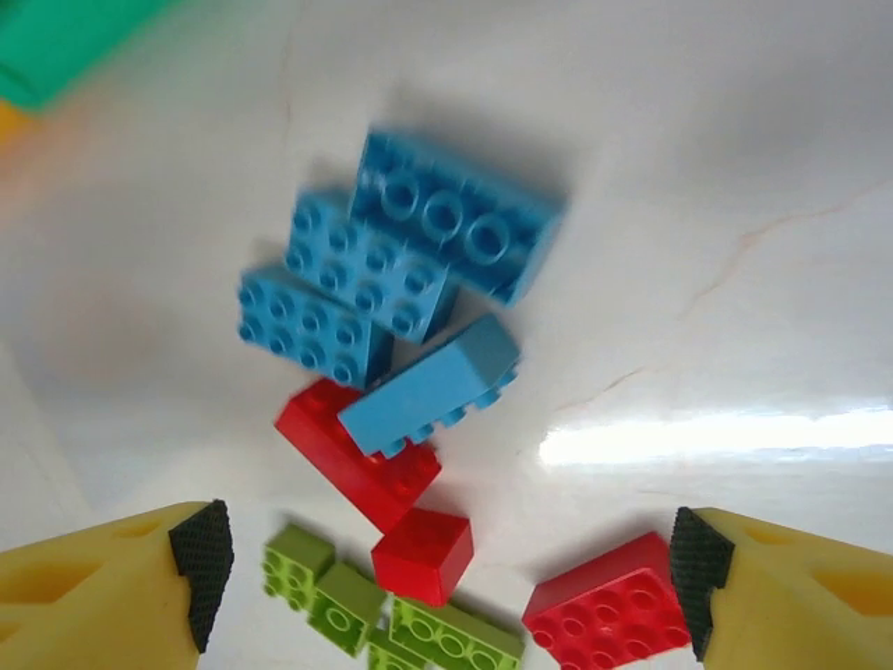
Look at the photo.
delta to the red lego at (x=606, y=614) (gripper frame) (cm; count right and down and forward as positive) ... [6, 10, 6]
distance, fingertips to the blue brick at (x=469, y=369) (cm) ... 8
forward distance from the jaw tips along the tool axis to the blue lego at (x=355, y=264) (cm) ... 11
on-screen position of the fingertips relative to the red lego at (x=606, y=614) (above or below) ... above
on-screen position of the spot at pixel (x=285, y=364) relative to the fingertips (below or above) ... above
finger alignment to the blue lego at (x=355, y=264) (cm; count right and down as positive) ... [-3, -1]
